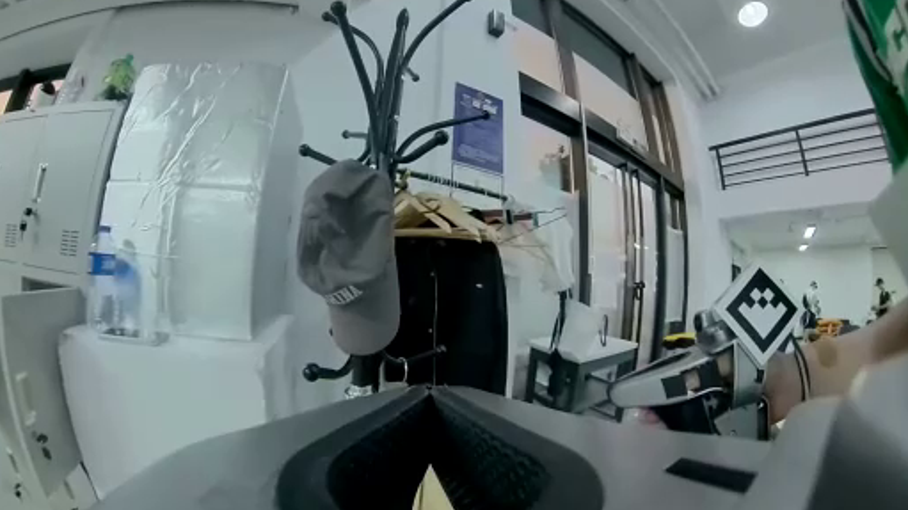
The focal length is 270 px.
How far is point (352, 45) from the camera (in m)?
0.304
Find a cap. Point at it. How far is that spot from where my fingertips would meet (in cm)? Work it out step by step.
Where the fingertips would meet: at (438, 379), depth ≈ 11.0 cm
Cap: at (349, 265), depth ≈ 33.3 cm
Ahead = object depth - fingertip depth = 33.3 - 11.0 = 22.3 cm
Right of the fingertips ≈ -9.8 cm
Down from the fingertips ≈ -4.2 cm
Distance = √(ahead² + right² + down²) = √(22.3² + (-9.8)² + (-4.2)²) = 24.7 cm
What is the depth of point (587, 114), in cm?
200.3
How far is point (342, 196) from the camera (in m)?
0.338
